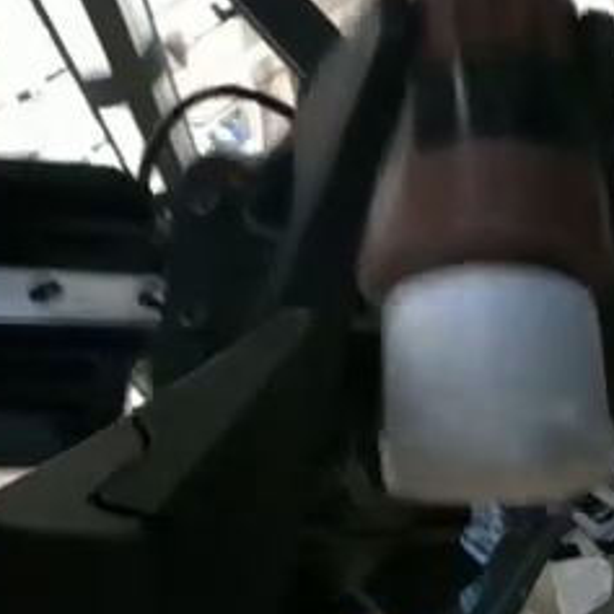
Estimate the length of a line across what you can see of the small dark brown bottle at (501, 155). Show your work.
Actual span: about 2.6 cm
Edges: (388, 157), (598, 155)
Span in pixels = sqrt((598 - 388)^2 + (157 - 155)^2) = 210 px
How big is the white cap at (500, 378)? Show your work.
Actual span: about 2.5 cm
Edges: (499, 264), (503, 500)
Span in pixels = sqrt((503 - 499)^2 + (500 - 264)^2) = 236 px
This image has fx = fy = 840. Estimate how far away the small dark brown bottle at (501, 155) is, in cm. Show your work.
Distance = focal length * actual span / span in pixels = 840 * 2.6 / 210 = 10.4 cm
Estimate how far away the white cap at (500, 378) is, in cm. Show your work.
Distance = focal length * actual span / span in pixels = 840 * 2.5 / 236 = 8.9 cm
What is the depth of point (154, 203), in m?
0.181
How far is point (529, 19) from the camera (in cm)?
10.7
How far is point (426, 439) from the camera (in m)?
0.092
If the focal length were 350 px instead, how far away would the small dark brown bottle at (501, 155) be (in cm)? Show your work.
Distance = focal length * actual span / span in pixels = 350 * 2.6 / 210 = 4.3 cm
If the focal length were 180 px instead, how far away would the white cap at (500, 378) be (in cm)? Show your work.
Distance = focal length * actual span / span in pixels = 180 * 2.5 / 236 = 1.9 cm
